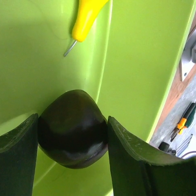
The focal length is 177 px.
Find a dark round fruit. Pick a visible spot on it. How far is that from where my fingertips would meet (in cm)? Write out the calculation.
Where the fingertips would meet: at (75, 119), depth ≈ 14.9 cm
Dark round fruit: at (73, 137), depth ≈ 12.5 cm
Ahead = object depth - fingertip depth = 12.5 - 14.9 = -2.4 cm
Right of the fingertips ≈ 0.0 cm
Down from the fingertips ≈ 0.9 cm
Total distance = √(ahead² + right² + down²) = √((-2.4)² + 0.0² + 0.9²) = 2.6 cm
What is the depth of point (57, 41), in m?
0.15
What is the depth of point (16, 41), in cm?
12.5
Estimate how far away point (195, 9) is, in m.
0.12
